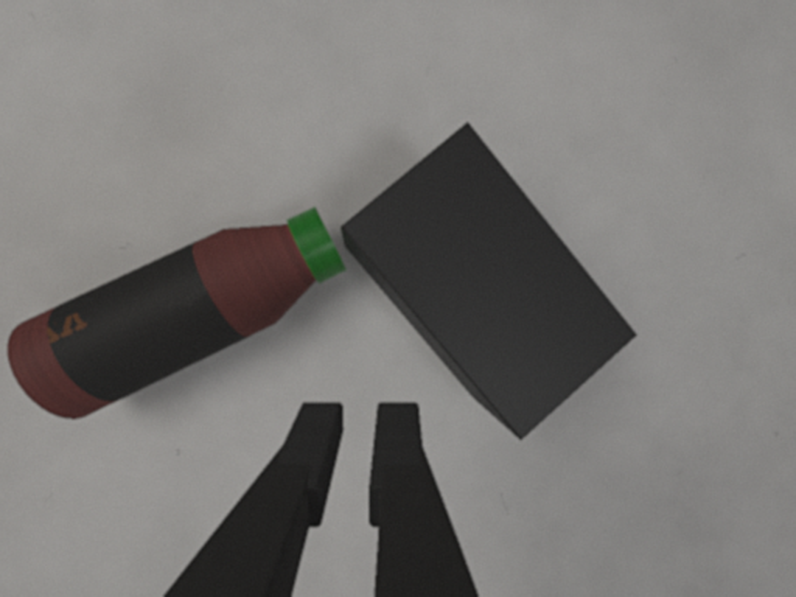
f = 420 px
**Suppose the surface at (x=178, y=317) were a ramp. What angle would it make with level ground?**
13 deg

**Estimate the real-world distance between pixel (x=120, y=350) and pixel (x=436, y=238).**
4.7 inches

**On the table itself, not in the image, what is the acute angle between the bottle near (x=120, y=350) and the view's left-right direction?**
26 deg

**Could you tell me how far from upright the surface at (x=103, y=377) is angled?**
56 deg

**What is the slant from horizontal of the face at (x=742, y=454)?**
0 deg

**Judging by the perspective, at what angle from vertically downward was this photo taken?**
6 deg

